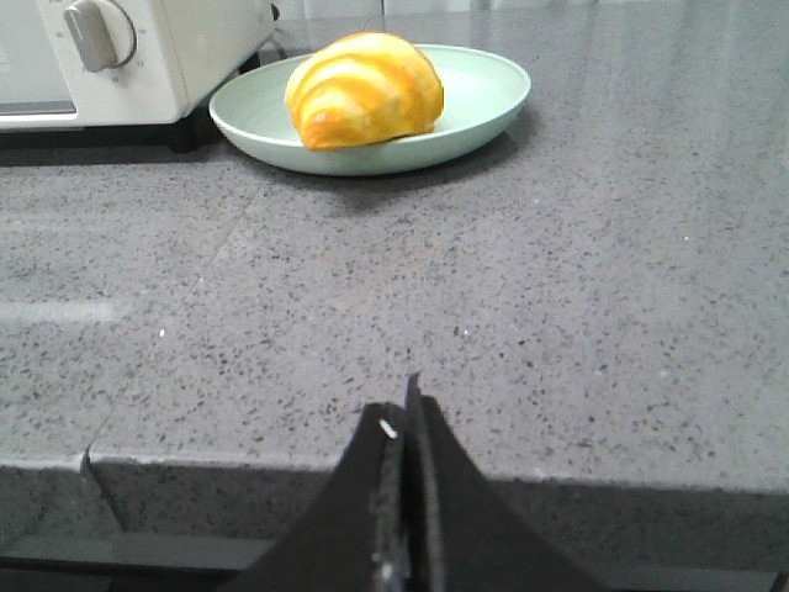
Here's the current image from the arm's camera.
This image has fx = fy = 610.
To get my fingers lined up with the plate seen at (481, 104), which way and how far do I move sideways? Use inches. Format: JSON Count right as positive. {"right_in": 2.1}
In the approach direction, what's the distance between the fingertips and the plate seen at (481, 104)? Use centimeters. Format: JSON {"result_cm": 31.6}
